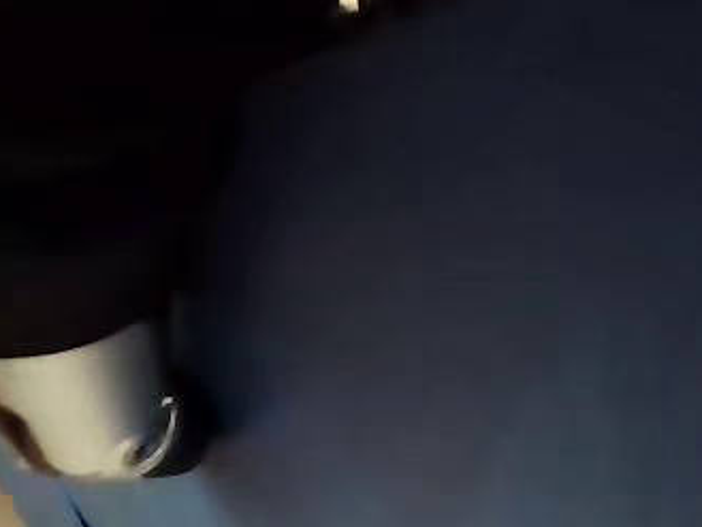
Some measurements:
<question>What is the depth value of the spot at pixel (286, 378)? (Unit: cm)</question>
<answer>8.3 cm.</answer>
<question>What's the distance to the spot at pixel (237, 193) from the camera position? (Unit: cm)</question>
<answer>7.7 cm.</answer>
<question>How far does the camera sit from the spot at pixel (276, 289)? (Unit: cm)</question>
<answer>7.9 cm.</answer>
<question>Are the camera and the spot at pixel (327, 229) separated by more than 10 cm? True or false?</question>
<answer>False.</answer>
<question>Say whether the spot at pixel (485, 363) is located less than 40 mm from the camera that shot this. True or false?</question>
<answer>False.</answer>
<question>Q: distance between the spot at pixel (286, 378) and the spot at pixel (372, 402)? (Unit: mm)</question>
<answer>15 mm.</answer>
